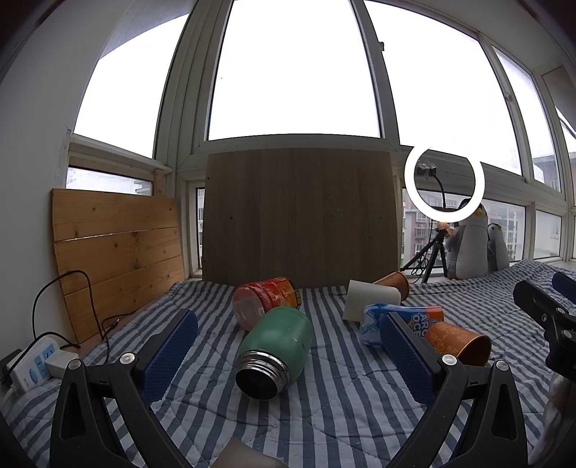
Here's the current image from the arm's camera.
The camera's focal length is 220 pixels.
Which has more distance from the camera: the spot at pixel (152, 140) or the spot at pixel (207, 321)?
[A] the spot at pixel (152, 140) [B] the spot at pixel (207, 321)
[A] the spot at pixel (152, 140)
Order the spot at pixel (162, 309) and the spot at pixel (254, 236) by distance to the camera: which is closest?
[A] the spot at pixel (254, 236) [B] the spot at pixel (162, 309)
[B] the spot at pixel (162, 309)
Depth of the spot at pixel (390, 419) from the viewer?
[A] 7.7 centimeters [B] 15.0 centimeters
[B] 15.0 centimeters
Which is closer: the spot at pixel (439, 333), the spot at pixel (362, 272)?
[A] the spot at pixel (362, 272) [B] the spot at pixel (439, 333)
[B] the spot at pixel (439, 333)
